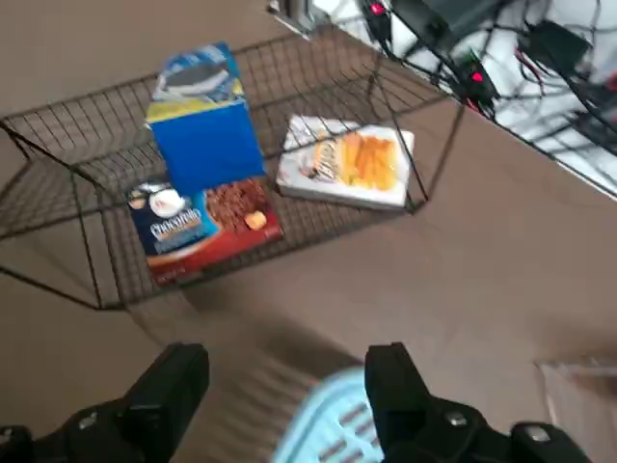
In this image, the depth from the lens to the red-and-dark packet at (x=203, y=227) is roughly 17 inches.
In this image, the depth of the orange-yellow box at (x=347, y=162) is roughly 18 inches.
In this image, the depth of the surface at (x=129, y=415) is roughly 4 inches.
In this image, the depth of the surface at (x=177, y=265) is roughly 17 inches.
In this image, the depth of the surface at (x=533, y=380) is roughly 18 inches.
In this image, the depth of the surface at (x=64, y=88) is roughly 21 inches.
